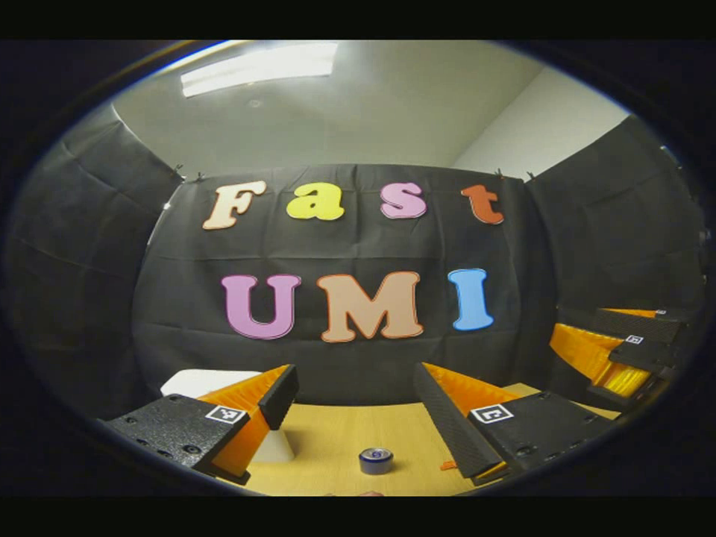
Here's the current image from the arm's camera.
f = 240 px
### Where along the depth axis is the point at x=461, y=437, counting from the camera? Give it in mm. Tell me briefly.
In camera coordinates, the point at x=461, y=437 has a depth of 62 mm.

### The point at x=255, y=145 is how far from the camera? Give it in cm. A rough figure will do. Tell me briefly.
The distance from the camera to the point at x=255, y=145 is 192 cm.

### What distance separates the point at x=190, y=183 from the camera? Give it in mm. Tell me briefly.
The distance from the camera to the point at x=190, y=183 is 972 mm.

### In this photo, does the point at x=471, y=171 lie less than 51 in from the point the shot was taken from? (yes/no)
yes

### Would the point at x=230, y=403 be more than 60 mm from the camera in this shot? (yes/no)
yes

